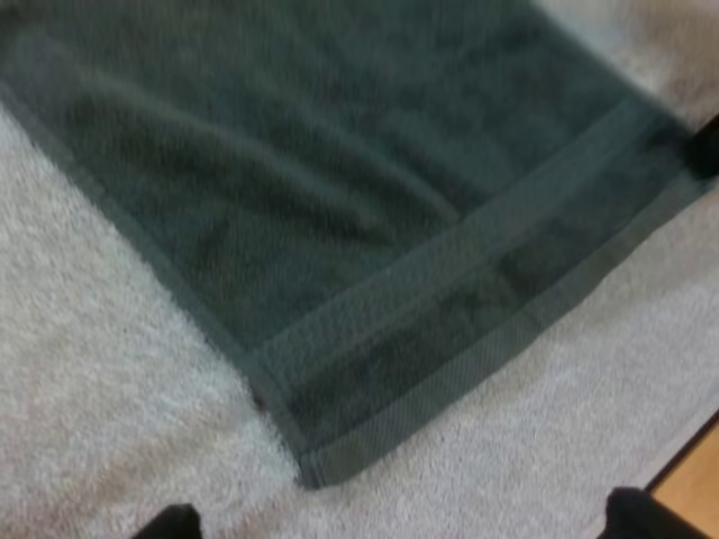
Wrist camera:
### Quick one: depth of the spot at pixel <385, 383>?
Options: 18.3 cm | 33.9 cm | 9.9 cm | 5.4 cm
33.9 cm

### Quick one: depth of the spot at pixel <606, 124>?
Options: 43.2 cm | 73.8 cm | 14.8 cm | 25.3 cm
43.2 cm

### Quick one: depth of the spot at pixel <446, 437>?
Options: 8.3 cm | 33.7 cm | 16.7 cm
33.7 cm

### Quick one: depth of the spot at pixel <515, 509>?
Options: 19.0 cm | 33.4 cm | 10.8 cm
33.4 cm

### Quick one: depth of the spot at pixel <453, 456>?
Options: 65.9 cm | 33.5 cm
33.5 cm

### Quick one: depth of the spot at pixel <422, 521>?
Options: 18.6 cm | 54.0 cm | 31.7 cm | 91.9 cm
31.7 cm

